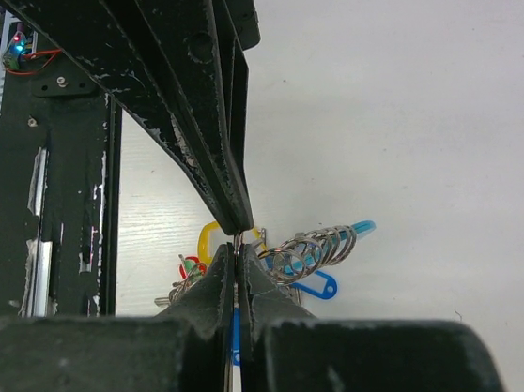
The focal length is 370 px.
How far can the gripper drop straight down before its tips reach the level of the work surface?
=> 189mm
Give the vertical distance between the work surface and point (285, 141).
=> 0mm
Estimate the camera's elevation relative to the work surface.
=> 337mm
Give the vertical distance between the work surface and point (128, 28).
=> 258mm
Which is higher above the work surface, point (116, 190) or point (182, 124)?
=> point (182, 124)
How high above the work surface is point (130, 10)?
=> 262mm
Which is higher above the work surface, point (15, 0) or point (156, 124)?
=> point (15, 0)
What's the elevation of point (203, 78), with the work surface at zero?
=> 243mm
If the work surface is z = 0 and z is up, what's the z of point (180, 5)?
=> 263mm
